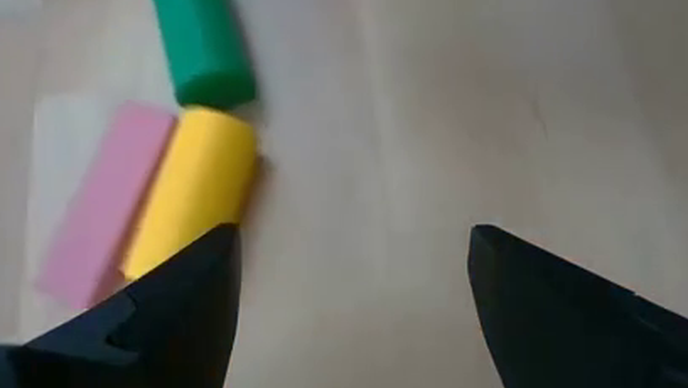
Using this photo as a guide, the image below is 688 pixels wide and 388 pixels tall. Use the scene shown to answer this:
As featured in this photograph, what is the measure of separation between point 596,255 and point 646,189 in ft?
0.096

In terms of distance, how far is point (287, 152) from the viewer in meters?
0.202

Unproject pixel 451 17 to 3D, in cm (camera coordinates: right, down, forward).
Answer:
(4.1, -6.9, 21.5)

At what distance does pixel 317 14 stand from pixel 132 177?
0.323 ft

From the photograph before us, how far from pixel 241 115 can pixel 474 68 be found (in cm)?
9.0

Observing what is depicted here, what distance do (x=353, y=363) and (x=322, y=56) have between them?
11.4 cm

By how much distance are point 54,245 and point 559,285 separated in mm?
165

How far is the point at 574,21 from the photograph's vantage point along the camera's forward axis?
0.211 metres

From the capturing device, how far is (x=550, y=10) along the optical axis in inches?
8.40

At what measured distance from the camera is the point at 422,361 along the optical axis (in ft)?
0.591

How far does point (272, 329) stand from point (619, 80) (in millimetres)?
152

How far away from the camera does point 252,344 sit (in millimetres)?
184

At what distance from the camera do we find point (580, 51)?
0.208 meters

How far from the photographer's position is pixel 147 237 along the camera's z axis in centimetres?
17.2

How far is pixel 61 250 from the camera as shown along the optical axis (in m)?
0.181

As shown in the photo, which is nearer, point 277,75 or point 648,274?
point 648,274

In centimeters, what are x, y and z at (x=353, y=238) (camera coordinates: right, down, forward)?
(0.3, 1.5, 19.2)

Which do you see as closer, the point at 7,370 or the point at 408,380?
the point at 7,370

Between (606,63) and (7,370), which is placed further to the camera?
(606,63)

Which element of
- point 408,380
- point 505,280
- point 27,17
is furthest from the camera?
point 27,17

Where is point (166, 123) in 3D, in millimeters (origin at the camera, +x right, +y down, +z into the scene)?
(-65, -26, 194)

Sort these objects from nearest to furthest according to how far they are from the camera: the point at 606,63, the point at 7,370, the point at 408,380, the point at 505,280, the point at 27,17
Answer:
1. the point at 7,370
2. the point at 505,280
3. the point at 408,380
4. the point at 606,63
5. the point at 27,17

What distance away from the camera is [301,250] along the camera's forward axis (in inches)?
7.55
